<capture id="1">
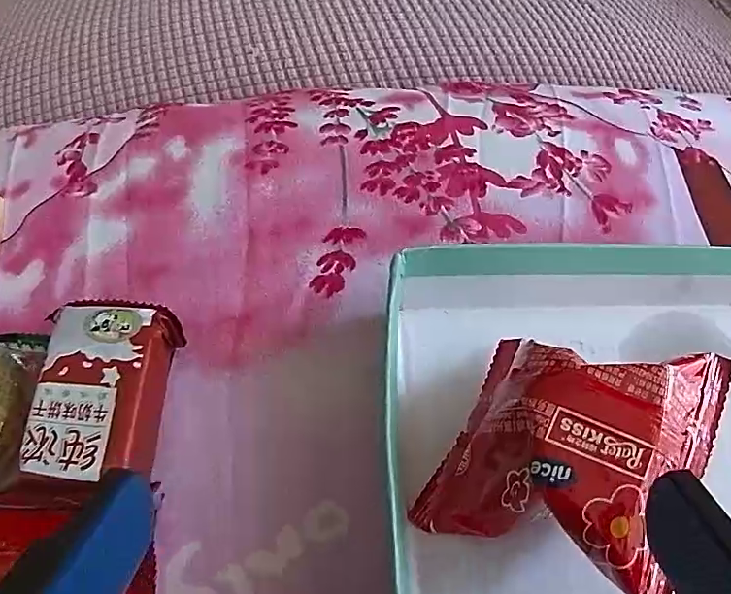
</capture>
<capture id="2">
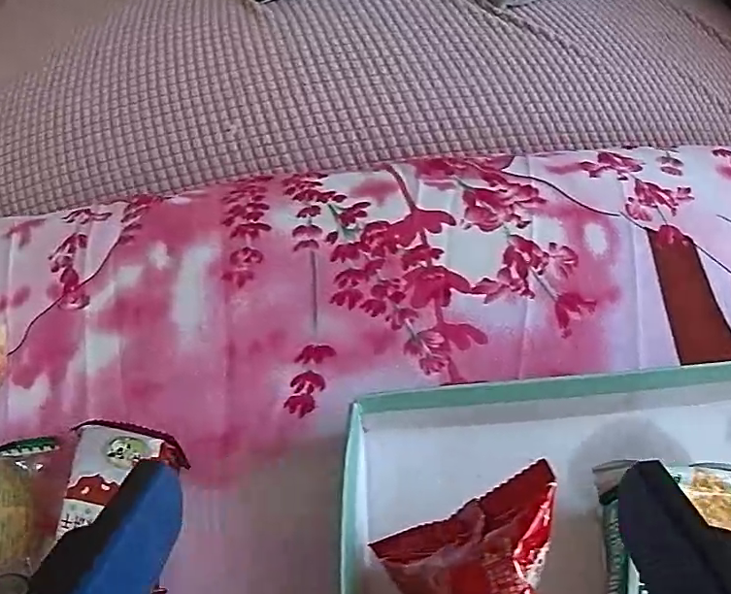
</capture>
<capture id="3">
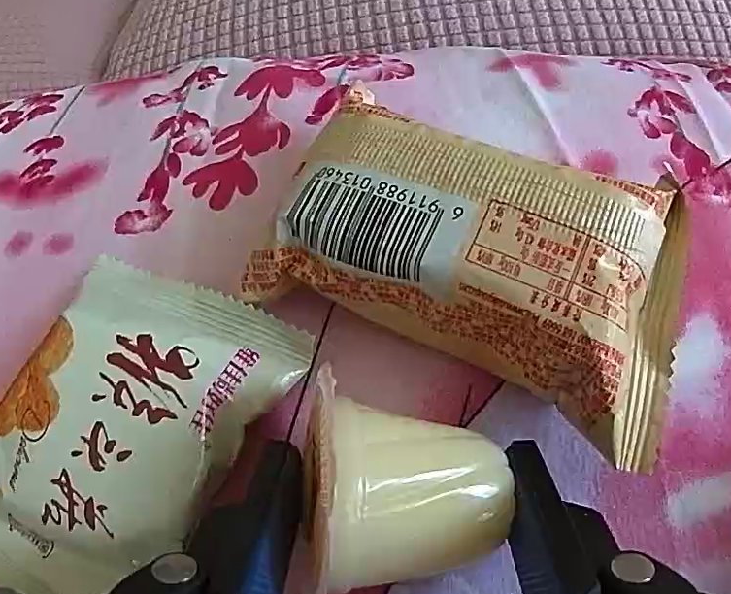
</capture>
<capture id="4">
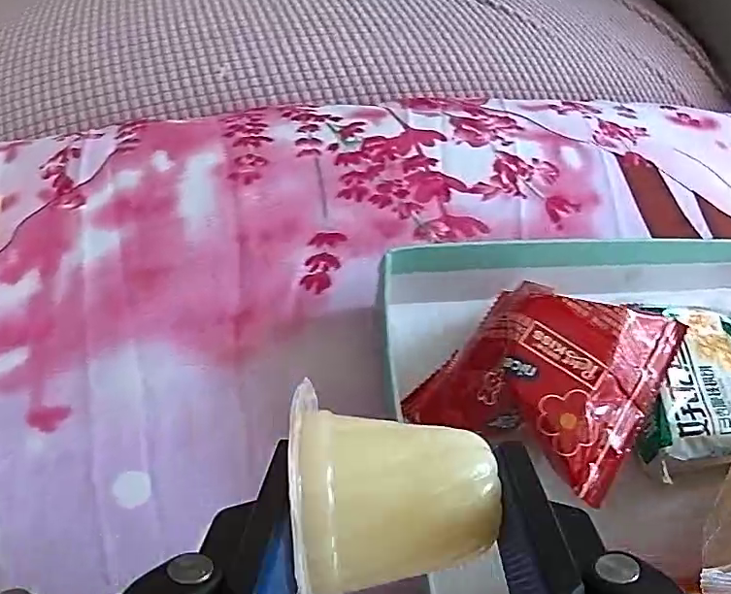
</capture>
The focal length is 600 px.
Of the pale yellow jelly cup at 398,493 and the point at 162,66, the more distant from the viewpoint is the point at 162,66.
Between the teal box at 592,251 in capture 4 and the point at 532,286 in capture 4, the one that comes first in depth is the point at 532,286 in capture 4.
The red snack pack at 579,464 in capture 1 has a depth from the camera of 5.3 inches.
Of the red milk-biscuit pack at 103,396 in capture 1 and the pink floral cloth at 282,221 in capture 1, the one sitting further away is the pink floral cloth.
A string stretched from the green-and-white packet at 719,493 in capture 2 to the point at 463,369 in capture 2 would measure 4.7 inches.
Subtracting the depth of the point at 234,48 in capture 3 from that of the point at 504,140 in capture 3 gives -2.6 inches.
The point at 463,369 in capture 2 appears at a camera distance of 9.8 inches.
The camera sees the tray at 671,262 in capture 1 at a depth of 8.0 inches.
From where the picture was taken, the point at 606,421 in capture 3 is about 4.0 inches away.
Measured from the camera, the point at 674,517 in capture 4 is 7.3 inches away.
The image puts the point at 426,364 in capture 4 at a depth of 8.7 inches.
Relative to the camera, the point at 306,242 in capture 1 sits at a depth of 9.2 inches.
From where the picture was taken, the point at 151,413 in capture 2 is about 9.6 inches away.
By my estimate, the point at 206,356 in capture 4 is 8.6 inches from the camera.
